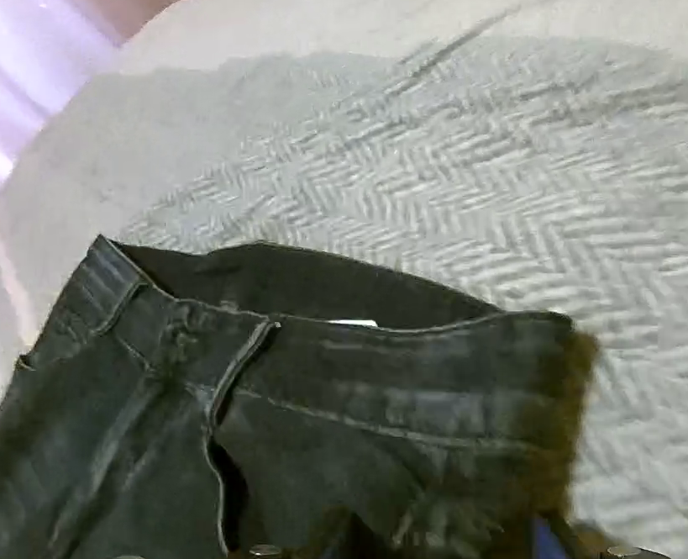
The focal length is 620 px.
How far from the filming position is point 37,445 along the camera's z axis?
319 millimetres

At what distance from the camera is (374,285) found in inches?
9.68

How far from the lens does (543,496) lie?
0.507ft

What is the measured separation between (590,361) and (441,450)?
52 millimetres

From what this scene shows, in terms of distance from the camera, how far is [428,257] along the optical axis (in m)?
0.24

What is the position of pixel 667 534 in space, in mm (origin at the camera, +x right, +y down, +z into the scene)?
(79, 62, 130)

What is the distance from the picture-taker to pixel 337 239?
0.29 meters

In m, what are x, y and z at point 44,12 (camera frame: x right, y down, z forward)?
(-0.753, -0.678, 1.323)

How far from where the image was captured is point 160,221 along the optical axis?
43.7 cm

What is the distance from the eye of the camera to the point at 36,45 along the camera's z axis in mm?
1355

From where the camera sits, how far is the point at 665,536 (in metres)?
0.13
